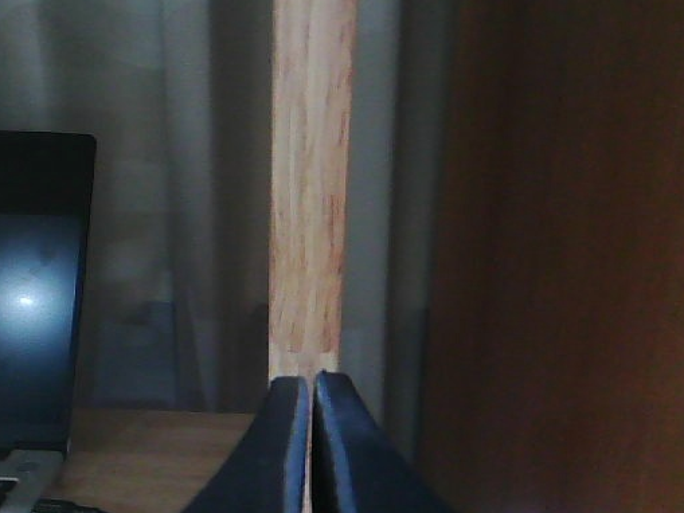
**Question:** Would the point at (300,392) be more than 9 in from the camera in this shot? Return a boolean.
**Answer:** False

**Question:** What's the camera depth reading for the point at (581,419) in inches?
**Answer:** 15.8

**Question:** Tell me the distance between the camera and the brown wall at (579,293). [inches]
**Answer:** 15.9

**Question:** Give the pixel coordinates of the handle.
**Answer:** Not found.

